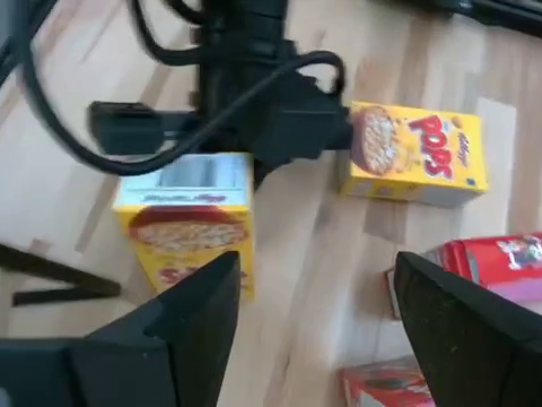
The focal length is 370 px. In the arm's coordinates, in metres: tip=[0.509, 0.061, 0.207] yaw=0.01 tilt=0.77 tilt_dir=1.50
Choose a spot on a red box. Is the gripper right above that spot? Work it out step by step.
Red box: at (513, 266)
Going straight down, the gripper lands at: (278, 326)
Error right in the picture ~ 0.117 m
Error up in the picture ~ 0.021 m
Picture right, in the arm's axes = (cos(yaw), sin(yaw)) = (cos(0.01), sin(0.01)) = (1.000, 0.010)
Picture up, in the arm's axes = (-sin(yaw), cos(yaw)) = (-0.010, 1.000)
Move = error right * picture right + error up * picture up = 0.117 * (1.000, 0.010) + 0.021 * (-0.010, 1.000) = (0.117, 0.022) m
Goal = tip + move = (0.509, 0.061) + (0.117, 0.022) = (0.626, 0.083) m
Length of the move = sqrt(0.117**2 + 0.022**2) = 0.119 m
Lined up (within 0.02 m)? 0.119 >= 0.02, so no
